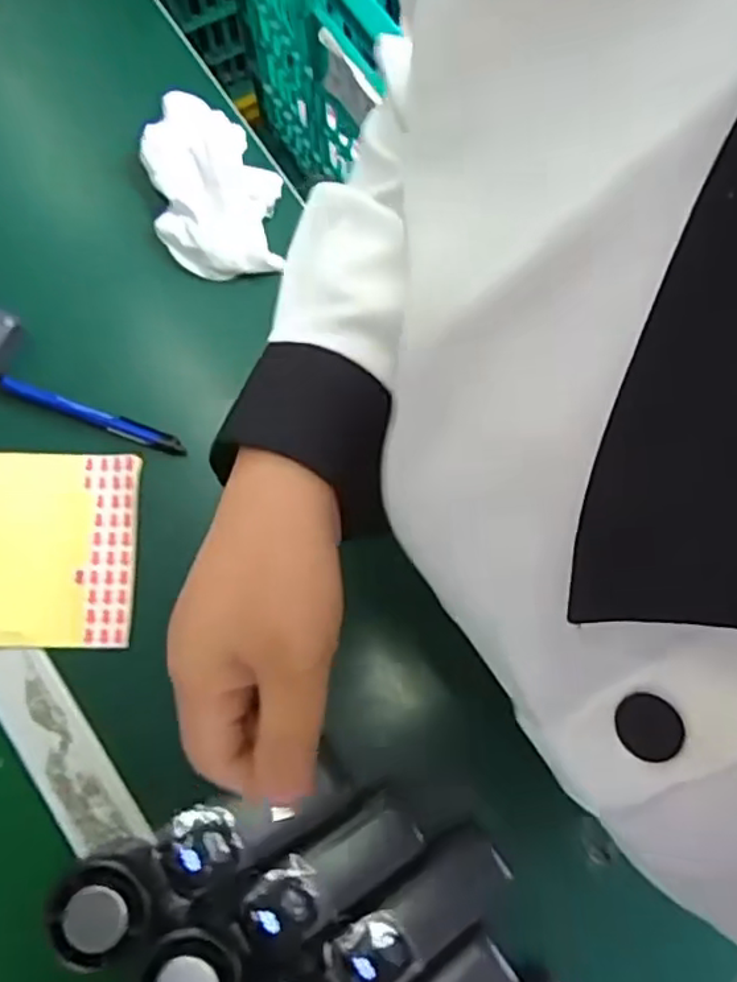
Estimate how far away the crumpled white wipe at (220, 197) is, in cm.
50.9
